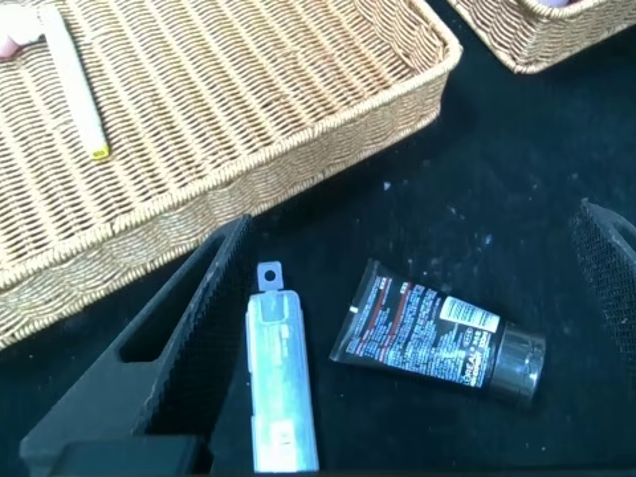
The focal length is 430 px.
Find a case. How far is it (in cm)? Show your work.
Location: (280, 384)
Edge pixels: (248, 370), (307, 365)
Span in pixels = sqrt((307 - 248)^2 + (370 - 365)^2) = 59 px
Physical span ≈ 3.7 cm
Distance = focal length * physical span / span in pixels = 430 * 3.7 / 59 = 27.0 cm
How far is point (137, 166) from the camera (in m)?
0.321
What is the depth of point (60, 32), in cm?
35.0
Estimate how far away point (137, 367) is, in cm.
7.1
